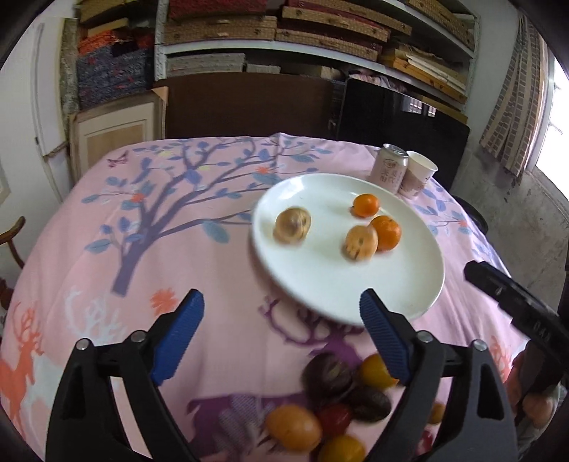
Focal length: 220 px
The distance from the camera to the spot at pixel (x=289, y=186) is 12.3 inches.
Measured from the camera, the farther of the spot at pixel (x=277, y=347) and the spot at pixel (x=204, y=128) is the spot at pixel (x=204, y=128).
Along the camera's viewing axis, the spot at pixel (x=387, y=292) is 8.8 inches out.
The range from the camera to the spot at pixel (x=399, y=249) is 10.9 inches.
